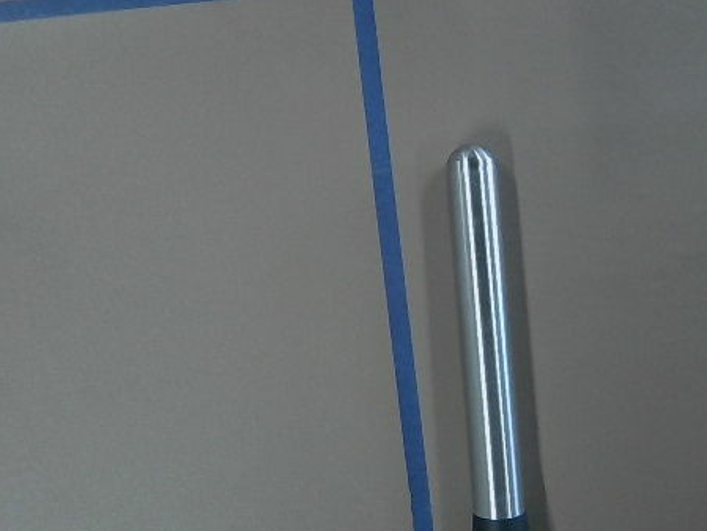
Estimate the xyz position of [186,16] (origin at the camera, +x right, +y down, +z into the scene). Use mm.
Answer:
(-78, -117, 352)

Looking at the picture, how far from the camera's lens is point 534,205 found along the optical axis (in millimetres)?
353

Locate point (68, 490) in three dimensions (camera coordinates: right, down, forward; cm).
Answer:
(-13.7, 10.8, 36.2)

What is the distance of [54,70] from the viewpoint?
0.354 m

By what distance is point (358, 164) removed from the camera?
0.353 m

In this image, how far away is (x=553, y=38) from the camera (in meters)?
0.349

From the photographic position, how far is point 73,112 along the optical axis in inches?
13.95

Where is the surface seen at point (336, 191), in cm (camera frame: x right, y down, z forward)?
(-0.8, -3.6, 35.4)

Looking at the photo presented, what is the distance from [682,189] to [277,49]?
0.682 feet

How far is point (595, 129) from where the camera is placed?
0.351 metres

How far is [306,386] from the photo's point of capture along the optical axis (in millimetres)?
358

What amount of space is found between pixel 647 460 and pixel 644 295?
83 millimetres

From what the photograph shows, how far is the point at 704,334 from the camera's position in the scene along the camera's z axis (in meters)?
0.354

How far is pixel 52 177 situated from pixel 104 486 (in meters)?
0.150

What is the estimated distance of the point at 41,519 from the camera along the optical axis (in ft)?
1.189

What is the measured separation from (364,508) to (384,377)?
0.214 ft

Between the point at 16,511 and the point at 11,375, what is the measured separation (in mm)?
66

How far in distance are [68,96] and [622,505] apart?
334 millimetres
